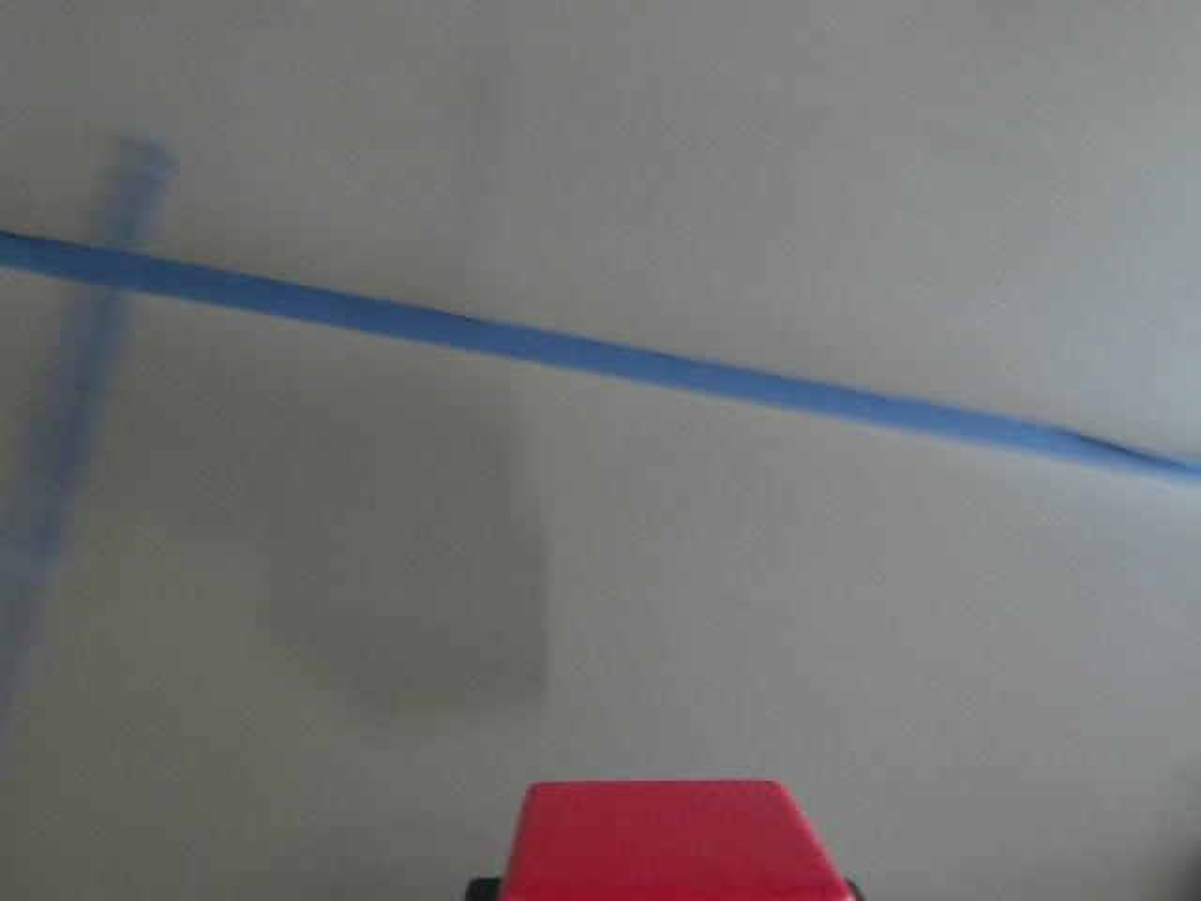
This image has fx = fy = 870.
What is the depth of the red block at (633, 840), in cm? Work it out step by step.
Actual size ≈ 5.2 cm
Opposite edges: (515, 840), (819, 840)
Size in the image = 819 - 515 = 304 px
Distance from the camera = focal length · actual size / size in the image = 870 · 5.2 / 304 = 14.9 cm
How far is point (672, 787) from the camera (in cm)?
16.9
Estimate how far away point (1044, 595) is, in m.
0.269
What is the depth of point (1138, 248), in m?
0.280
